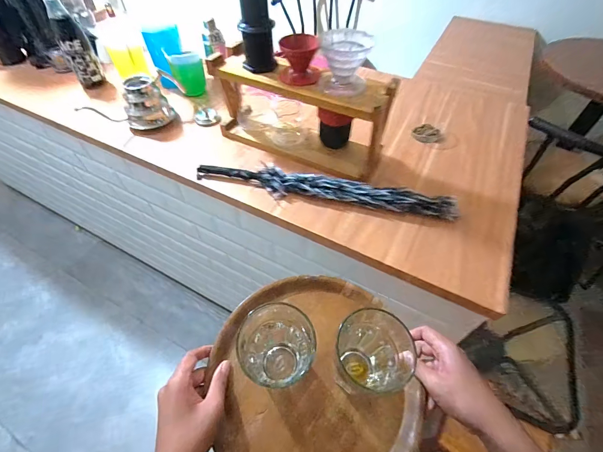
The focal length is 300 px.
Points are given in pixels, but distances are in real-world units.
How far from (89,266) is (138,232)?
0.654 metres

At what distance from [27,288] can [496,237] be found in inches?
86.61

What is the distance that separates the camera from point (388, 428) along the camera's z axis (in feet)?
1.294

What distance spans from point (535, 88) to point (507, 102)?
2.550 feet

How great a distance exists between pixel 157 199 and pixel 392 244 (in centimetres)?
75.4

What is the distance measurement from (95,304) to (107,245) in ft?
1.169

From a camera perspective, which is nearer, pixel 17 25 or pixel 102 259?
pixel 17 25

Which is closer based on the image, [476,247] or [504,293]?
[504,293]

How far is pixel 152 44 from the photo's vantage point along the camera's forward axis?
92.5 centimetres

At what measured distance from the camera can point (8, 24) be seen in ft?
3.464

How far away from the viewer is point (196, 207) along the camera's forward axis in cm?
88.8

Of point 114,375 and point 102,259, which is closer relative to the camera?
point 114,375

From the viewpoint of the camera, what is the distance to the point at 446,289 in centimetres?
57.0

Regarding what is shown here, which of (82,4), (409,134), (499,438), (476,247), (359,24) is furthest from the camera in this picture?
(359,24)

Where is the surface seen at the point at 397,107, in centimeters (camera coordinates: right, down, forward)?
(30.9, -38.1, 96.9)

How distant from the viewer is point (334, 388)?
0.420 metres

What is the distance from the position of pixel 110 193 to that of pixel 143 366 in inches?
32.36

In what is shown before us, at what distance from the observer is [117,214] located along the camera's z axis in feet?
4.344

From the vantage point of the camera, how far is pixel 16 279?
168.7 centimetres

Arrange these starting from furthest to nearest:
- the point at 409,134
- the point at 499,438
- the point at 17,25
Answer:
the point at 17,25 > the point at 409,134 > the point at 499,438

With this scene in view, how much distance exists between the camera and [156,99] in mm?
857

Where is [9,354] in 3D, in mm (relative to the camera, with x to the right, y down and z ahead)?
(-1383, 612, 1428)

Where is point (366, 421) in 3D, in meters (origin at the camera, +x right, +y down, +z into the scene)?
(0.086, 0.260, 0.400)
